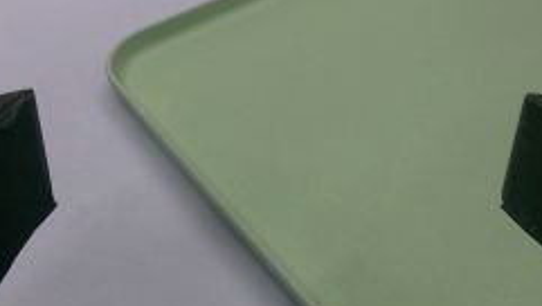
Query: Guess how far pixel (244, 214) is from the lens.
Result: I'd say 0.209 meters.
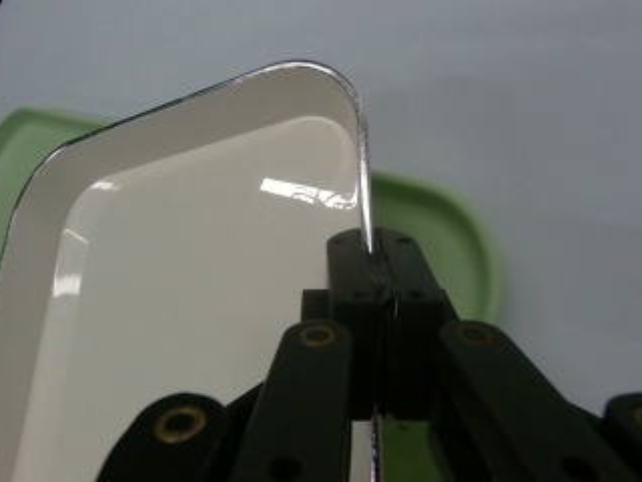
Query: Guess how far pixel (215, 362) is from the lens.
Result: I'd say 0.169 meters.
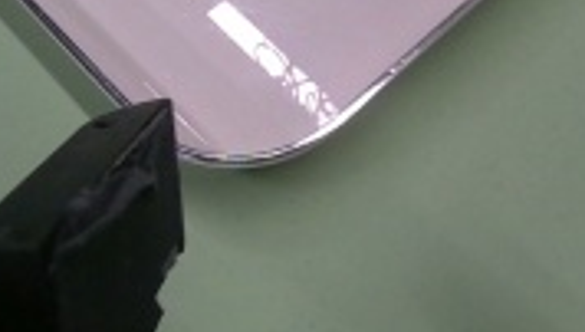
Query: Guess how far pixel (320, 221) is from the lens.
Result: I'd say 0.169 meters.
